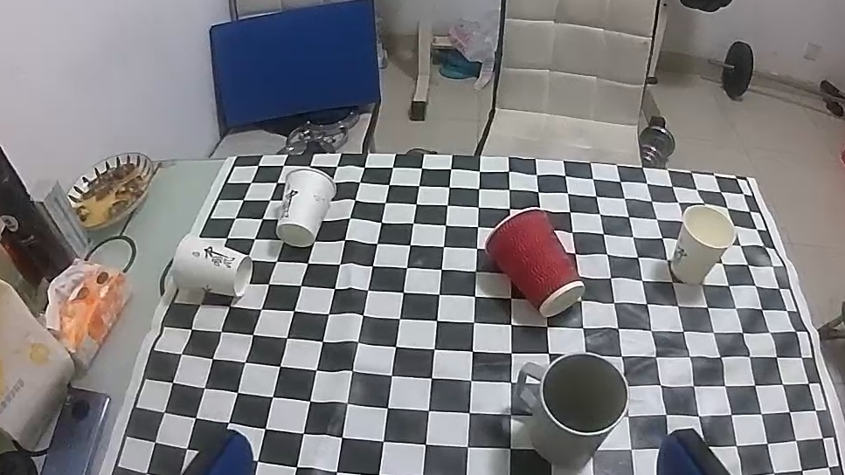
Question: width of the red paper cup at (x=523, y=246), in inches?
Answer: 2.8 in.

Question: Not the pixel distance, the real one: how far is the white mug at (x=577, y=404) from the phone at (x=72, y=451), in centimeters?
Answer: 58.3 cm.

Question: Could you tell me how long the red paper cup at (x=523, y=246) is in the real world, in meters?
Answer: 0.127 m.

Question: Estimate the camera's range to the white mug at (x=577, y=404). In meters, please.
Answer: 0.516 m.

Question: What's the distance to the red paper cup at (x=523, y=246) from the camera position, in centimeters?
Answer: 61.3 cm.

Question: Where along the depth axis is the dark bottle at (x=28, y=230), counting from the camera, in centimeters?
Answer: 53.5 cm.

